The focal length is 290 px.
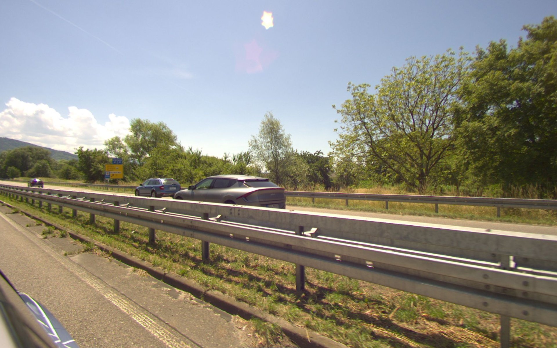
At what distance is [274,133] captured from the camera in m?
25.8

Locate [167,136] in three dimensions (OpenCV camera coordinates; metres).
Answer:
(-18.67, -6.29, 50.67)

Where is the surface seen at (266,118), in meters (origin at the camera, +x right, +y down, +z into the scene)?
(-0.69, -4.61, 24.96)

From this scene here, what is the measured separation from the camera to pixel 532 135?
12.0m

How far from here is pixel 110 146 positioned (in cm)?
5113

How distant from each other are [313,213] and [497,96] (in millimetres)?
15410

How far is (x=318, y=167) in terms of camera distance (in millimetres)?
60731

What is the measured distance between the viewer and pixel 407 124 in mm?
20933

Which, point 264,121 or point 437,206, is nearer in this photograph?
point 437,206

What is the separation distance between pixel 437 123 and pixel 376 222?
1410cm

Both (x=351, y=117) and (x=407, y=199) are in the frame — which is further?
(x=351, y=117)

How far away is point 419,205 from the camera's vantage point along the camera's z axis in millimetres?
13924

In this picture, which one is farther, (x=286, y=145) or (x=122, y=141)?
(x=122, y=141)

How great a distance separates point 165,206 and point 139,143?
122 ft

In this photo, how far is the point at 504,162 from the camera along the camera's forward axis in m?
13.2

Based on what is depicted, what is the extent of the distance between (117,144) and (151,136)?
8.64 meters

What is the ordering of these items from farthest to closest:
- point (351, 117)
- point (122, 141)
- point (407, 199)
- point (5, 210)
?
1. point (122, 141)
2. point (351, 117)
3. point (5, 210)
4. point (407, 199)

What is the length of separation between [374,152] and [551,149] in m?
11.5

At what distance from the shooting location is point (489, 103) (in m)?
13.7

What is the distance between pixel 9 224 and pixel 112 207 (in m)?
4.33

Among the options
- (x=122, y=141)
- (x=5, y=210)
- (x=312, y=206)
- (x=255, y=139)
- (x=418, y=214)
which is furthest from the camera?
(x=122, y=141)

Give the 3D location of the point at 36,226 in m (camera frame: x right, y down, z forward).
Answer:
(-7.48, 1.65, 9.13)

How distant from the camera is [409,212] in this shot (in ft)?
39.2
